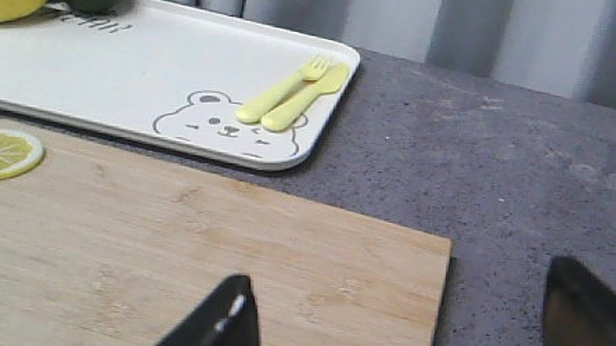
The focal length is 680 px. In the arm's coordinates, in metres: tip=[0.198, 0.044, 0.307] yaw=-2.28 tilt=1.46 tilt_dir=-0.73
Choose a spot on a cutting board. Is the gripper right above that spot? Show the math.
Cutting board: pixel (85, 253)
Spot straight below the gripper: below the picture
Offset right in the picture: about -0.150 m
Offset up in the picture: about 0.214 m
Picture right, in the arm's axes = (cos(yaw), sin(yaw)) = (cos(-2.28), sin(-2.28)) = (-0.651, -0.759)
Picture up, in the arm's axes = (-sin(yaw), cos(yaw)) = (0.759, -0.651)
Move = offset right * picture right + offset up * picture up = -0.150 * (-0.651, -0.759) + 0.214 * (0.759, -0.651) = (0.260, -0.025) m
Target = tip + move = (0.198, 0.044) + (0.260, -0.025) = (0.458, 0.019) m
Length of the move = sqrt(0.260^2 + (-0.025)^2) = 0.261 m
Lined up (within 0.02 m)? 0.261 >= 0.02, so no
